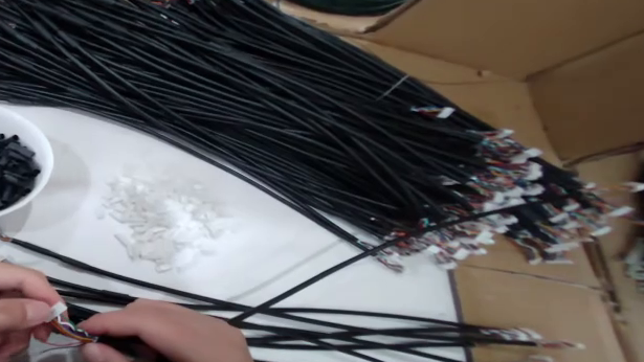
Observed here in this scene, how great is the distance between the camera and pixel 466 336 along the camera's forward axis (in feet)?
1.334

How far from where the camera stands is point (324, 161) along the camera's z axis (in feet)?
1.230

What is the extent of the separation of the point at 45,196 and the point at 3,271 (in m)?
0.114

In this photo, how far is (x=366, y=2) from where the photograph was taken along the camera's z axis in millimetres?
576

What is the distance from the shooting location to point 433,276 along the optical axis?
17.07 inches

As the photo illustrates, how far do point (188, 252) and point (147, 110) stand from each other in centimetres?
16.7

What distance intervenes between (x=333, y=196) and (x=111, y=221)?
0.216 meters

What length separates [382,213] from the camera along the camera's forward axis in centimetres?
40.8

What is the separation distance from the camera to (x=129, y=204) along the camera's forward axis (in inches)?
9.65

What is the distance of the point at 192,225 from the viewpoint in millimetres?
281

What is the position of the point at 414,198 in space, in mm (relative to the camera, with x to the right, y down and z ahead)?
(67, 21, 380)

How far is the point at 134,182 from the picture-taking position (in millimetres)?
255

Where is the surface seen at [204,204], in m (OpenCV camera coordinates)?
(-0.078, 0.023, 0.295)

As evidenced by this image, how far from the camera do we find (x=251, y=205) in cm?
33.3

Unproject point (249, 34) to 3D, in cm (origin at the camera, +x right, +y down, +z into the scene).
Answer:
(-6.2, -20.0, 39.5)
